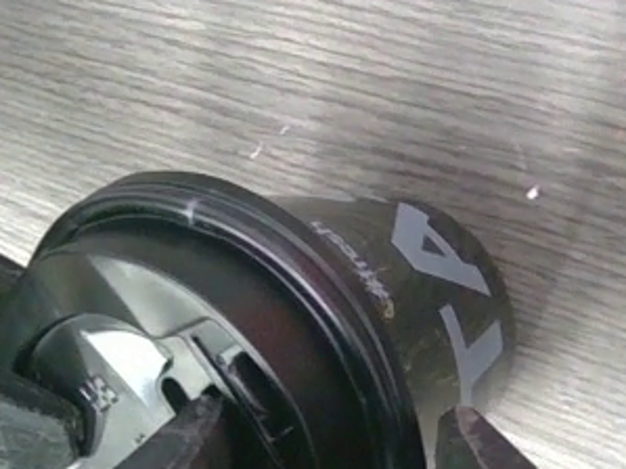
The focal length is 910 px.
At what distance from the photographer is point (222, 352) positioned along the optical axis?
0.14 metres

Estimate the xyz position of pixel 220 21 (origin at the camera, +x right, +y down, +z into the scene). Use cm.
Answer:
(-2.5, -5.7, 25.2)

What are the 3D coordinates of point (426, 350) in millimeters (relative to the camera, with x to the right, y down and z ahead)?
(20, 21, 161)

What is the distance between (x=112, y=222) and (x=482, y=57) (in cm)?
10.3

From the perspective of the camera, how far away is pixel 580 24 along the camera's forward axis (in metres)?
0.20

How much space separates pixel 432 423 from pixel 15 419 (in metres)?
0.07

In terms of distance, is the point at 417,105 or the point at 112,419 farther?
the point at 417,105

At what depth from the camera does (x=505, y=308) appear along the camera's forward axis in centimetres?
21.6

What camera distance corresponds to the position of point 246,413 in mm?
136

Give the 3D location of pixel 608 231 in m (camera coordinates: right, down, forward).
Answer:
(0.068, -0.001, 0.207)

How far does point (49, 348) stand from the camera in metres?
0.16

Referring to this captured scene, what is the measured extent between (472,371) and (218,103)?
114mm

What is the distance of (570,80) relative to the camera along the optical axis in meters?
0.21

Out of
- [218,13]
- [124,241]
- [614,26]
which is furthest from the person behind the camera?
[218,13]

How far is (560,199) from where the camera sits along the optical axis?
21.1cm

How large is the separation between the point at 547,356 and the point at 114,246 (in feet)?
0.38

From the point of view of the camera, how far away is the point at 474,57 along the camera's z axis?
0.713 feet

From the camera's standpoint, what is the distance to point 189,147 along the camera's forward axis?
0.26m

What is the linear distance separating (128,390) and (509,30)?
0.398ft

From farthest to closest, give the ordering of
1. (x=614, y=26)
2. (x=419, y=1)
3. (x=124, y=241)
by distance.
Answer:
(x=419, y=1), (x=614, y=26), (x=124, y=241)

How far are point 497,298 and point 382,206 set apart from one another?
0.116 feet

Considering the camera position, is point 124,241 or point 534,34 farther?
point 534,34

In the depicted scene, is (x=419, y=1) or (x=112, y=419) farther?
(x=419, y=1)
